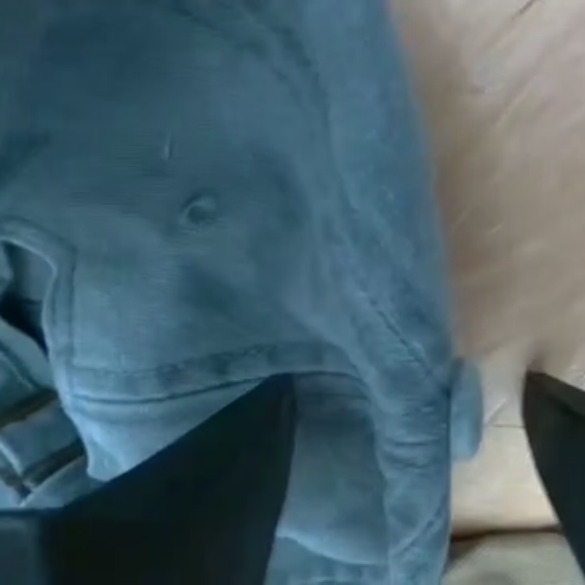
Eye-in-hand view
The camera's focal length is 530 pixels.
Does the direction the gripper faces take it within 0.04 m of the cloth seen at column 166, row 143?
No
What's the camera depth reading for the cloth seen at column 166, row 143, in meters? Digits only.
0.096
